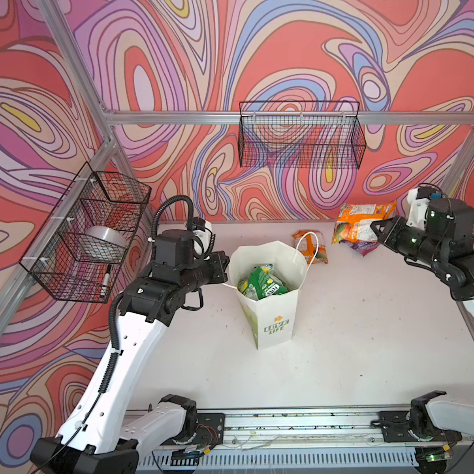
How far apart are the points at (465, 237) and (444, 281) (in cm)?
8.2
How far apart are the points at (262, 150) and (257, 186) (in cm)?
15.7
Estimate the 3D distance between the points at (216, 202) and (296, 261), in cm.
54.1
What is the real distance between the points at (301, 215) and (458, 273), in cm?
85.6
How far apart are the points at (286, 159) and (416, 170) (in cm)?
49.8
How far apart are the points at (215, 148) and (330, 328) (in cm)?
73.3
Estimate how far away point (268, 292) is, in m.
0.782
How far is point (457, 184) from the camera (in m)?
1.100
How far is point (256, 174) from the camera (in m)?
1.108
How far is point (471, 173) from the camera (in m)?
1.022
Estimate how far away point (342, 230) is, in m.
0.720
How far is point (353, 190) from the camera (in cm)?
117.2
